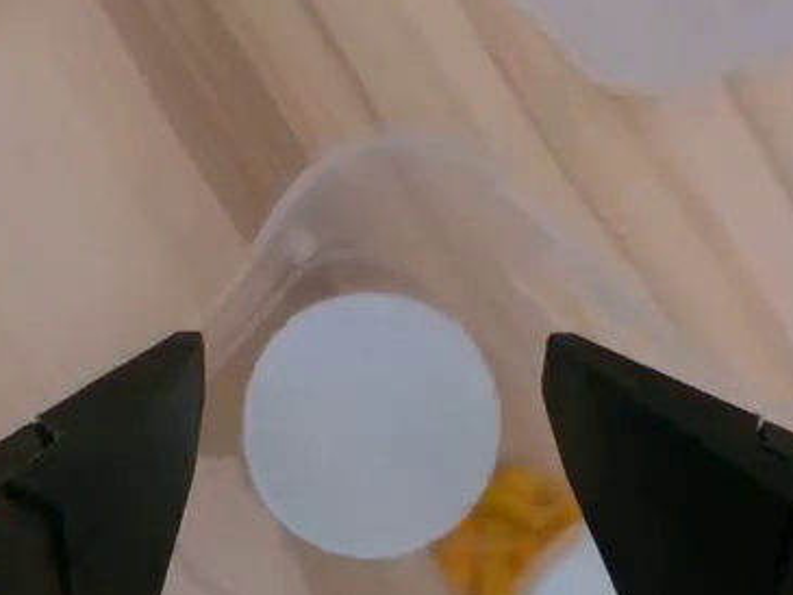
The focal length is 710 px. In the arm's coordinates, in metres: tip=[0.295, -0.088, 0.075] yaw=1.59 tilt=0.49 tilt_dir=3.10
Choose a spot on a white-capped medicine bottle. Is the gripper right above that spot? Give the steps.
White-capped medicine bottle: at (370, 424)
Where the gripper would land: (379, 356)
Error right in the image ≈ -0.001 m
Error up in the image ≈ -0.011 m
Image right, in the arm's axes = (cos(yaw), sin(yaw)) = (cos(1.59), sin(1.59)) = (-0.019, 1.000)
Image up, in the arm's axes = (-sin(yaw), cos(yaw)) = (-1.000, -0.019)
Move = error right × image right + error up × image up = -0.001 × (-0.019, 1.000) + (-0.011) × (-1.000, -0.019) = (0.011, -0.001) m
New position = tip + move = (0.295, -0.088) + (0.011, -0.001) = (0.306, -0.089) m
Length of the move = √(0.011² + (-0.001)²) = 0.011 m
Lined up (within 0.02 m)? 0.011 < 0.02, so yes
